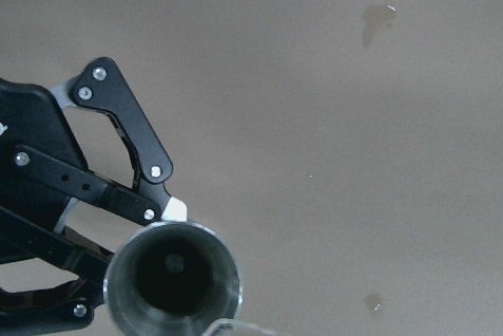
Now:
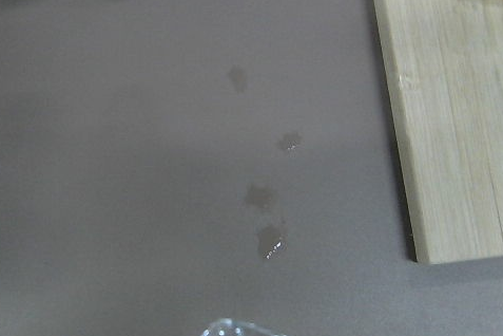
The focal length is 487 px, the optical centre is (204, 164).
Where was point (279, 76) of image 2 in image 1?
[430, 315]
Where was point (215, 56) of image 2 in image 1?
[357, 275]
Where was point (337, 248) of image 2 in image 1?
out of view
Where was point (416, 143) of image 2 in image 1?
out of view
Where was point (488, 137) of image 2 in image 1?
out of view
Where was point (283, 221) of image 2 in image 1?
out of view
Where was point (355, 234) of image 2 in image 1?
out of view
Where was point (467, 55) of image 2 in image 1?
out of view
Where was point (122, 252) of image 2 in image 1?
out of view
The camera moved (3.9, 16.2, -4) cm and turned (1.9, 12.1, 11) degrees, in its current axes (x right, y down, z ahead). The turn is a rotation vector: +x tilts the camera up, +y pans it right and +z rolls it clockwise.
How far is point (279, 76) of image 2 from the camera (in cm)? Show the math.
Same point in image 1: (430, 315)
Lens distortion: small
With the camera's turn undone = (430, 315) rotated by (-1.9, -12.1, -11) degrees = (340, 287)
Parallax in y = 287 − 76 = 211 px
Pixels from centre = 287 − 164 = 123 px
Depth = (focal length × move down − pixels from centre × move ahead) ÷ parallax = (487 × 16.2 − 123 × (-4)) ÷ 211 = (7889.4 − (-492)) ÷ 211 = 8381.4 ÷ 211 = 39.7 cm
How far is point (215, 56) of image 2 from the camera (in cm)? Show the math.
Same point in image 1: (357, 275)
Lens distortion: small
With the camera's turn undone = (357, 275) rotated by (-1.9, -12.1, -11) degrees = (270, 266)
Parallax in y = 266 − 56 = 210 px
Pixels from centre = 266 − 164 = 102 px
Depth = (focal length × move down − pixels from centre × move ahead) ÷ parallax = (487 × 16.2 − 102 × (-4)) ÷ 210 = (7889.4 − (-408)) ÷ 210 = 8297.4 ÷ 210 = 39.5 cm
